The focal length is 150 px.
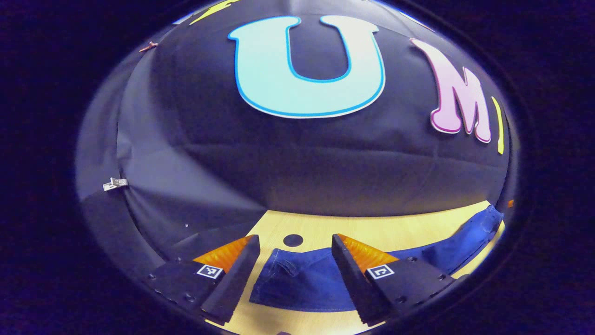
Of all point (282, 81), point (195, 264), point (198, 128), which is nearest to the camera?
point (195, 264)

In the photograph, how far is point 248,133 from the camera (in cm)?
28.9

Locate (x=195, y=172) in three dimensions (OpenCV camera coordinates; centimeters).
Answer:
(-30.0, 0.9, 36.9)

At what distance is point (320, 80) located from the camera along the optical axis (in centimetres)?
20.1

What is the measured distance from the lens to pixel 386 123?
8.56 inches

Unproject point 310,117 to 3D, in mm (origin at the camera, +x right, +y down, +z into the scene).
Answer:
(23, -101, 237)

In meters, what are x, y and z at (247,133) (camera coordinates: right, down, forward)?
(-0.101, -0.085, 0.289)

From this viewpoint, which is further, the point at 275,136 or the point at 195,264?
the point at 275,136

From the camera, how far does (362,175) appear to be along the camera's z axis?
30.6 centimetres

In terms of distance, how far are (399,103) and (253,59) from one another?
0.912 ft

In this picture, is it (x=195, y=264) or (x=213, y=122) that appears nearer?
(x=195, y=264)

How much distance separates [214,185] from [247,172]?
0.128m

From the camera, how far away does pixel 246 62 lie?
7.72 inches

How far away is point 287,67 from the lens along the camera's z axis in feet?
0.639

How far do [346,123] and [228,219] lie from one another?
0.461m

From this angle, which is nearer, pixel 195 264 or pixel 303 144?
pixel 195 264

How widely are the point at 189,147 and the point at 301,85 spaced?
33.7cm

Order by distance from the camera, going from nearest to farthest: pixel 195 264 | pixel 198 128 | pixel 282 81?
pixel 195 264
pixel 282 81
pixel 198 128

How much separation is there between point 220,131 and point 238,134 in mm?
50

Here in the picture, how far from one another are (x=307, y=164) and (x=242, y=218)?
30.2 centimetres

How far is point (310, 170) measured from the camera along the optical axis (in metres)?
0.325

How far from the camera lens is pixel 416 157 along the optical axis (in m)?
0.248

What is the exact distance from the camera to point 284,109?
0.780ft
